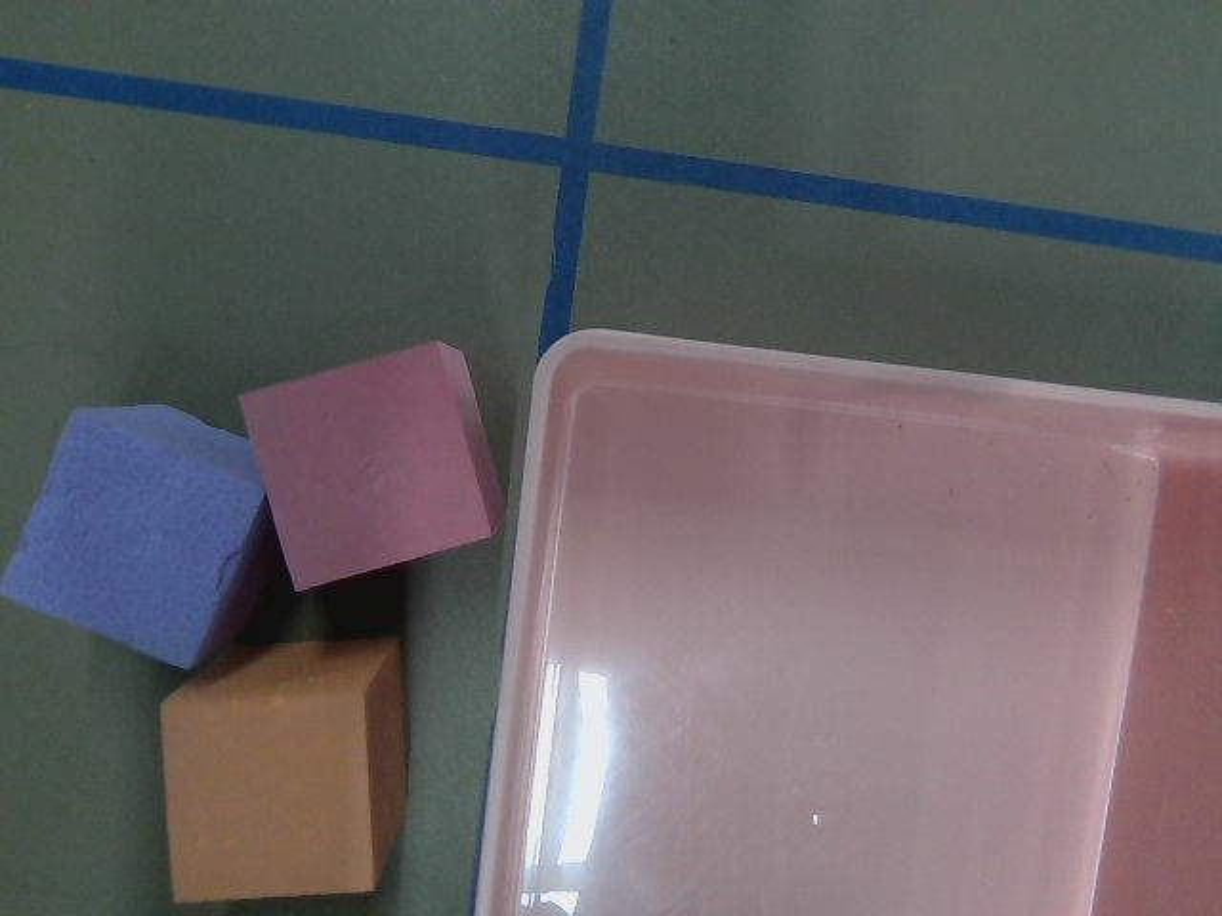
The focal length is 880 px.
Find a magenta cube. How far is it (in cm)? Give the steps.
Location: (371, 449)
Edge pixels: (348, 366), (402, 559)
Apparent size = sqrt((402 - 348)^2 + (559 - 366)^2) = 200 px
Physical size: about 5.6 cm
Depth = focal length * physical size / apparent size = 880 * 5.6 / 200 = 24.6 cm
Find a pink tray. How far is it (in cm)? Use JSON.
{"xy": [863, 647], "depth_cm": 32.3}
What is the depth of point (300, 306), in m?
0.30
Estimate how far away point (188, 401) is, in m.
0.30
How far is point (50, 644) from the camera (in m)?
0.31
